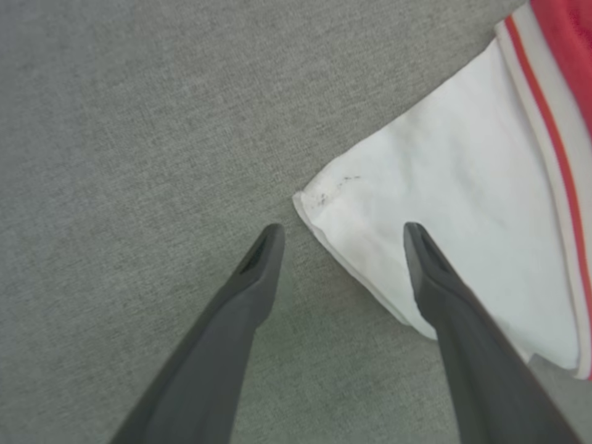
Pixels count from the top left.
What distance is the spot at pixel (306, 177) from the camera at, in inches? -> 5.1in.
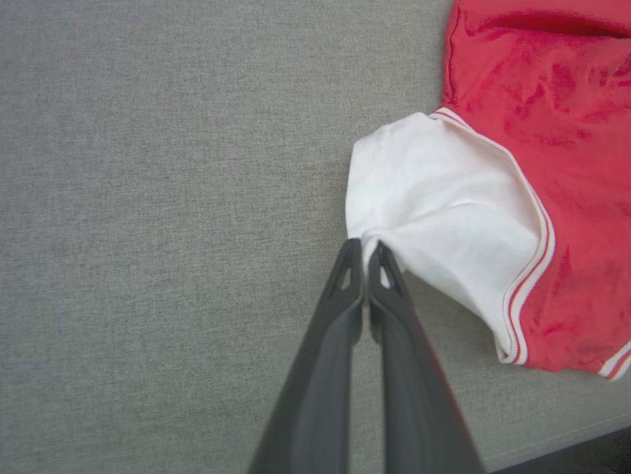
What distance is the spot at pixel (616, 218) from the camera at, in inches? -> 7.3in.
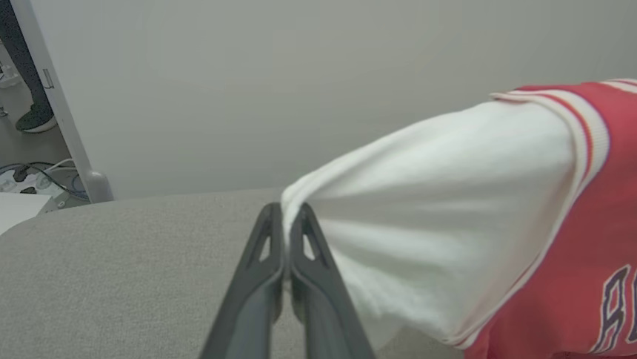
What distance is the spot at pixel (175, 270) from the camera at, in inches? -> 14.7in.
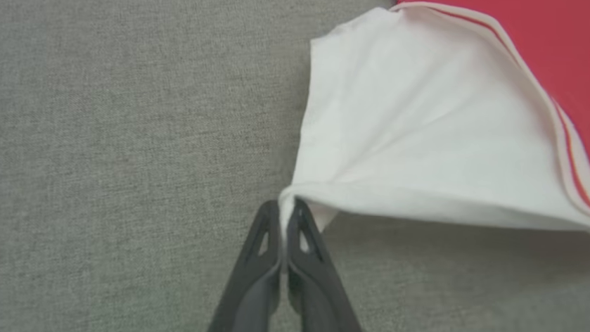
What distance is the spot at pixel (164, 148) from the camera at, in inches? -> 5.9in.
